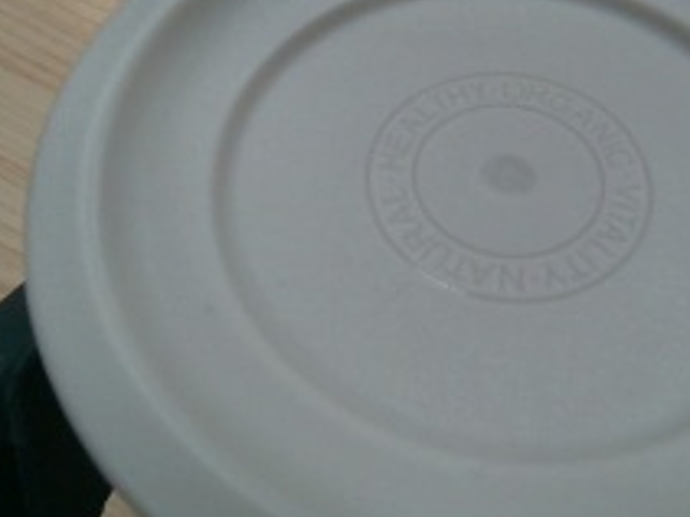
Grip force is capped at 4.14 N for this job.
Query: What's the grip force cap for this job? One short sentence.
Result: The grip force is capped at 4.14 N.
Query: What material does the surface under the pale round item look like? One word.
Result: Wood
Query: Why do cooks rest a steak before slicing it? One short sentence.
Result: Resting helps the meat hold on to its juices when it's cut.
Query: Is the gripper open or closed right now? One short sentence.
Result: I can't tell, since the gripper's jaws aren't clearly visible in this photo.
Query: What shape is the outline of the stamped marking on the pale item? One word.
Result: Circle
Query: How far off is the surface at (583, 24) from whoever took this picture, in cm?
Result: Roughly 8.9 cm
